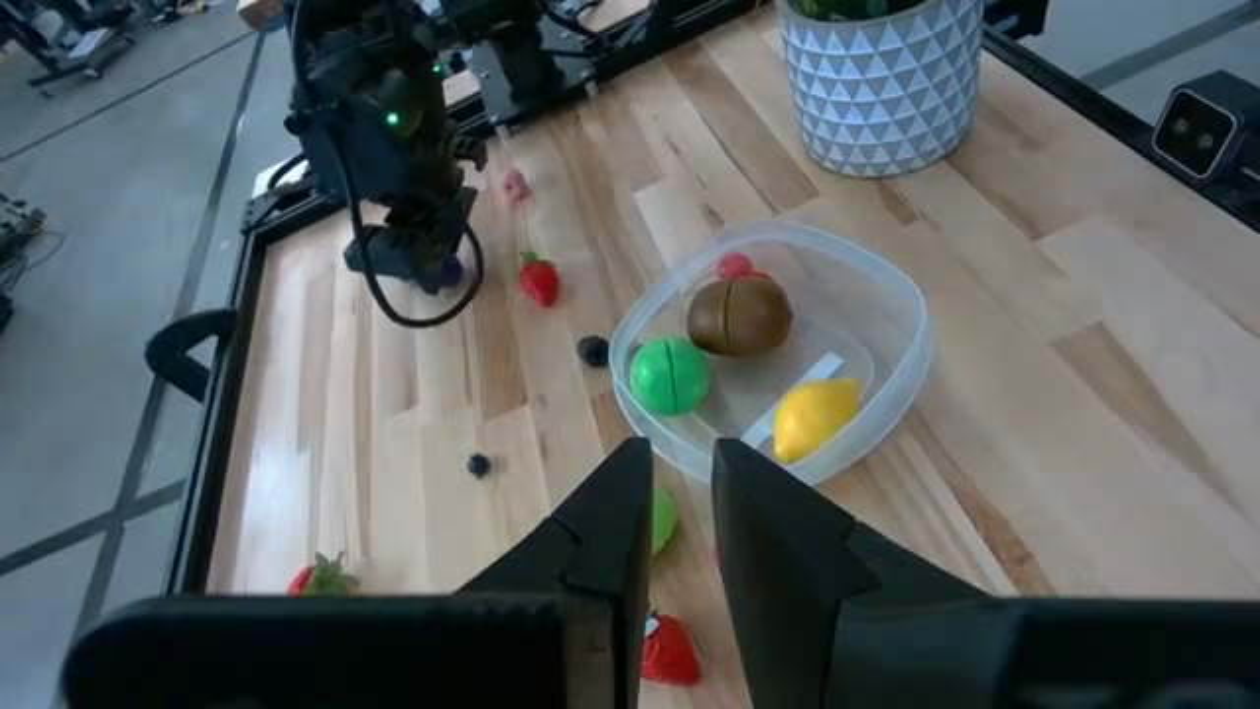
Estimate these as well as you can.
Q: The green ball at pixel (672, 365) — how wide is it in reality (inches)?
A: 1.9
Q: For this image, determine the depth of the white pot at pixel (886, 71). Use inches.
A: 16.0
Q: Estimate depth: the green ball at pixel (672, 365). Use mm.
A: 374
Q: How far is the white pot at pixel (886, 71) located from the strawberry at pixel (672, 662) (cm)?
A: 37.6
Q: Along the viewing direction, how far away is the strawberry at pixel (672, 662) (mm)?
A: 314
